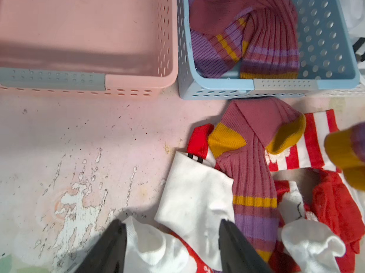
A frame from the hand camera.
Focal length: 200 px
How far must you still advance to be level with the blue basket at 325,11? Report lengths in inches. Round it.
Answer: about 9in
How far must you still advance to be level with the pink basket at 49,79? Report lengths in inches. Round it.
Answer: about 4in
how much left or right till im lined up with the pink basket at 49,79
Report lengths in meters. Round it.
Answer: 0.10m left
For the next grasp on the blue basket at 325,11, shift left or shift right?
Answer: right
